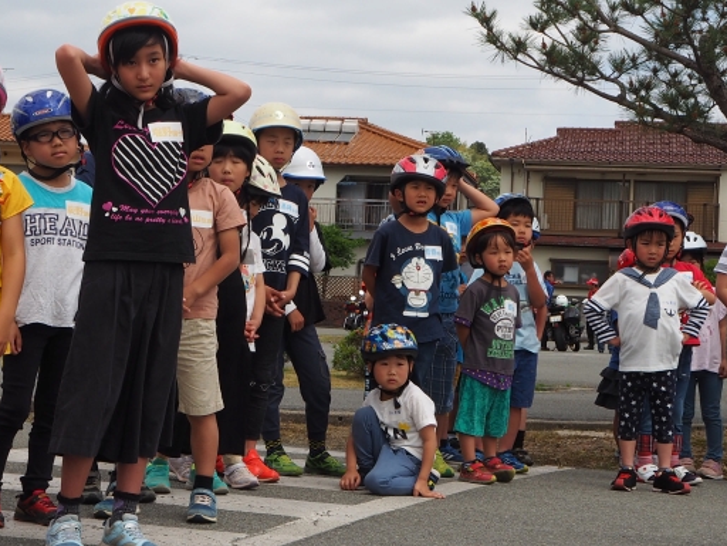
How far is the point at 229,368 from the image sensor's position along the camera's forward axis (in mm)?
6939

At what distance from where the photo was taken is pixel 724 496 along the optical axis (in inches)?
305

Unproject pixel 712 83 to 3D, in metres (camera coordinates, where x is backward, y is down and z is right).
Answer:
(-10.59, -1.44, 2.64)

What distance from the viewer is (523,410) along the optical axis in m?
8.68

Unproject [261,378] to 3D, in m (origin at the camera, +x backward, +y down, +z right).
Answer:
(-7.65, 0.60, -0.58)

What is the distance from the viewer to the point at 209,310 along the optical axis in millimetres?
6273

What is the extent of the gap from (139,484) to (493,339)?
3432 millimetres

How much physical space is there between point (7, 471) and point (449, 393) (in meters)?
2.63

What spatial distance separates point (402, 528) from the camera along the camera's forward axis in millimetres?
5875

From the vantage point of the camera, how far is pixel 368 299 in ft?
27.0

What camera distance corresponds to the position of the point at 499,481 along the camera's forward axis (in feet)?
26.0

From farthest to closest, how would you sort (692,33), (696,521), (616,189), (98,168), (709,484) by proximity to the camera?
1. (616,189)
2. (692,33)
3. (709,484)
4. (696,521)
5. (98,168)

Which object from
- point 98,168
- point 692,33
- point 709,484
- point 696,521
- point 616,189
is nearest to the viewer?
point 98,168

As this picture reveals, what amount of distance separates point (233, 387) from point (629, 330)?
8.41 ft

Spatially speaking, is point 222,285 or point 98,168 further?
point 222,285

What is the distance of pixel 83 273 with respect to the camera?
200 inches

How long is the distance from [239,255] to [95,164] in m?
1.38

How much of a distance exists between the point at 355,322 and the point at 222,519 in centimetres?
327

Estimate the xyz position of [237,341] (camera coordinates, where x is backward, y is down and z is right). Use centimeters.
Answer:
(-692, 35, -65)

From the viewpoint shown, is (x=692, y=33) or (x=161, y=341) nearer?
(x=161, y=341)

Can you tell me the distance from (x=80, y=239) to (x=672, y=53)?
20.5 feet

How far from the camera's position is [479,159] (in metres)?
59.5

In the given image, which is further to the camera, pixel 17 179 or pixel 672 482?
pixel 672 482
